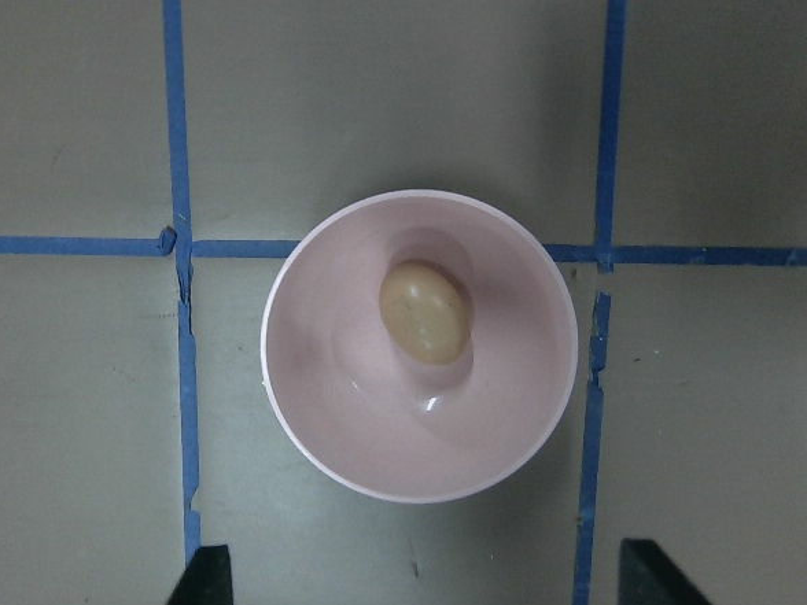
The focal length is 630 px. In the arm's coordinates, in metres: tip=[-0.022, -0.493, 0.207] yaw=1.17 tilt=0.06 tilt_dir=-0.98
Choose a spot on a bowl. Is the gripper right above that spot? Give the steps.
Bowl: pixel (402, 428)
Going straight down, the gripper lands at: (404, 377)
Gap right in the picture ≈ -0.002 m
Gap up in the picture ≈ -0.027 m
Picture right, in the arm's axes = (cos(yaw), sin(yaw)) = (cos(1.17), sin(1.17)) = (0.390, 0.921)
Picture up, in the arm's axes = (-sin(yaw), cos(yaw)) = (-0.921, 0.390)
Move = gap right × picture right + gap up × picture up = -0.002 × (0.390, 0.921) + (-0.027) × (-0.921, 0.390) = (0.024, -0.012) m
Goal = tip + move = (-0.022, -0.493) + (0.024, -0.012) = (0.002, -0.505) m
Length of the move = √(0.024² + (-0.012)²) = 0.027 m
Lined up (within 0.02 m)? 0.027 ≥ 0.02, so no
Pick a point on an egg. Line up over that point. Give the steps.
Egg: pixel (424, 309)
Going straight down, the gripper lands at: (404, 377)
Gap right in the picture ≈ 0.010 m
Gap up in the picture ≈ 0.043 m
Picture right, in the arm's axes = (cos(yaw), sin(yaw)) = (cos(1.17), sin(1.17)) = (0.390, 0.921)
Picture up, in the arm's axes = (-sin(yaw), cos(yaw)) = (-0.921, 0.390)
Move = gap right × picture right + gap up × picture up = 0.010 × (0.390, 0.921) + 0.043 × (-0.921, 0.390) = (-0.036, 0.026) m
Goal = tip + move = (-0.022, -0.493) + (-0.036, 0.026) = (-0.058, -0.467) m
Length of the move = √((-0.036)² + 0.026²) = 0.044 m
Lined up to begin with (within 0.02 m)? 0.044 ≥ 0.02, so no
